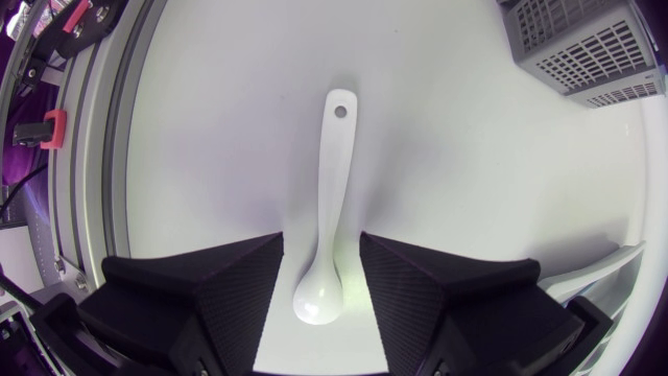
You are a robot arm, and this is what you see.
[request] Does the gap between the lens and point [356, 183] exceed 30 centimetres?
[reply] no
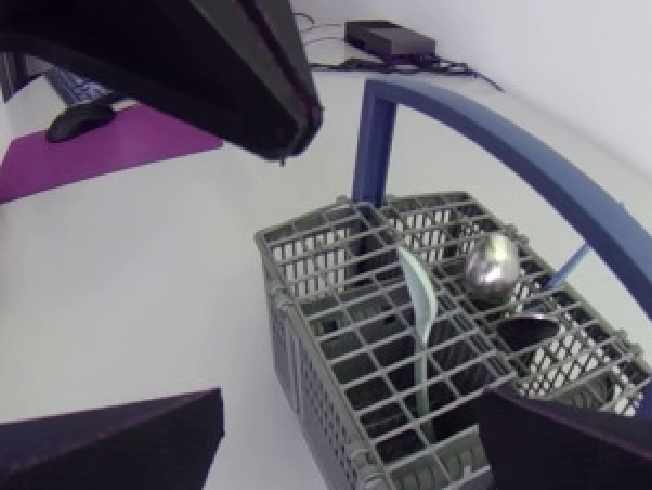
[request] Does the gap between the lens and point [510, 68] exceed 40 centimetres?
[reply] yes
